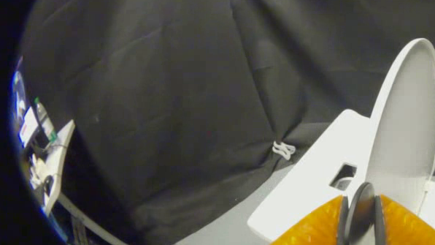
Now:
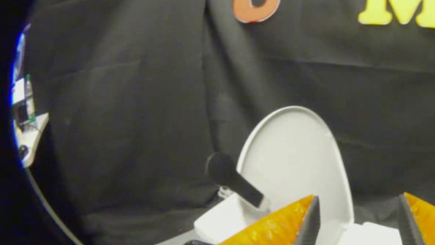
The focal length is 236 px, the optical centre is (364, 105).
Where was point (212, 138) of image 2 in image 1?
[258, 90]
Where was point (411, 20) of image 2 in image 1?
out of view
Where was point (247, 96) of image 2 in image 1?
[291, 37]
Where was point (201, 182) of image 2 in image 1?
[252, 141]
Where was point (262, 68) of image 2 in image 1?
[304, 4]
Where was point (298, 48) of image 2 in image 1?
out of view
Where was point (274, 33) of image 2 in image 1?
out of view
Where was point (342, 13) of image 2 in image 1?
out of view
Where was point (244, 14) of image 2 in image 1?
out of view
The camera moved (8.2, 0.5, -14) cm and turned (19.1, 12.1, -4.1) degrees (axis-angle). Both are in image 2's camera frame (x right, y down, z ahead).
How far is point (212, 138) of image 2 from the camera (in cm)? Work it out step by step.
Match in image 1: (258, 90)
Lens distortion: too large to triangulate
Depth ≈ 115.1 cm
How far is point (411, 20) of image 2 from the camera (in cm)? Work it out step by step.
Match in image 1: out of view, so can't triangulate
Depth ≈ 87.5 cm
